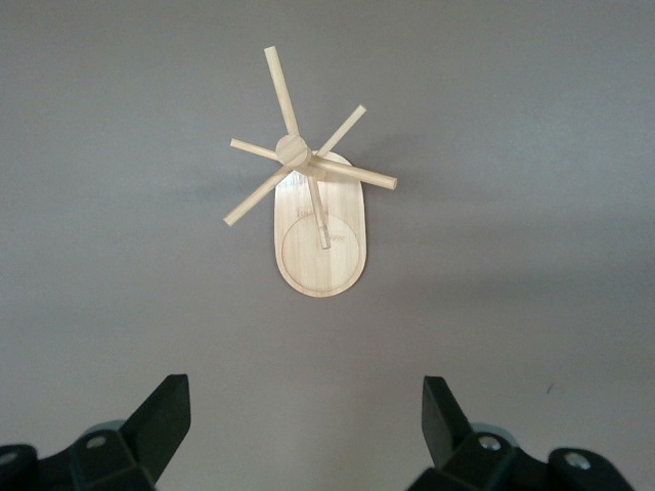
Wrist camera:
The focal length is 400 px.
<question>Which is closer to the camera if you compare the point at (x=307, y=461) and the point at (x=568, y=67)?</question>
<answer>The point at (x=568, y=67)</answer>
<question>What's the camera's distance to the point at (x=38, y=396)?</question>
<answer>~0.656 meters</answer>
<question>What's the depth of the point at (x=268, y=411) in this frame?</question>
<answer>~0.646 meters</answer>
<question>For this image, determine the depth of the point at (x=30, y=267).</question>
<answer>~0.626 meters</answer>
<question>What depth does the camera see the point at (x=462, y=98) at?</question>
<answer>~0.571 meters</answer>
<question>In three-dimensional space, how far apart are the point at (x=309, y=33) and the point at (x=268, y=411)?</question>
<answer>~0.586 meters</answer>
<question>Can you measure the point at (x=307, y=461) to the point at (x=568, y=67)?</question>
<answer>~0.727 meters</answer>
<question>Now find how far the point at (x=462, y=98) is from the point at (x=38, y=396).</question>
<answer>~0.826 meters</answer>
